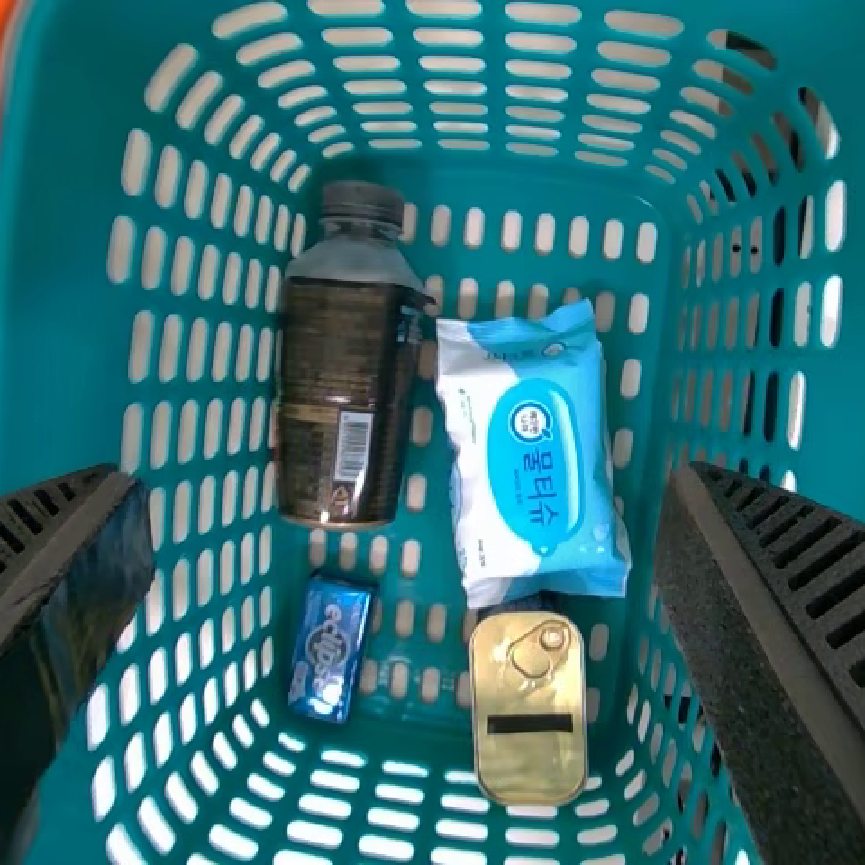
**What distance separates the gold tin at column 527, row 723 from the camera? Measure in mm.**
350 mm, roughly.

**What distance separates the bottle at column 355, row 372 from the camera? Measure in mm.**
322 mm, roughly.

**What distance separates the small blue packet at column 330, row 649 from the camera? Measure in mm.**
382 mm, roughly.

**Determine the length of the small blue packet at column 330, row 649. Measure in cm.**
Roughly 8 cm.

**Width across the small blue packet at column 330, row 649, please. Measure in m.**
Around 0.03 m across.

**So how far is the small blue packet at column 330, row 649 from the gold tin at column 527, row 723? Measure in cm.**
That's roughly 11 cm.

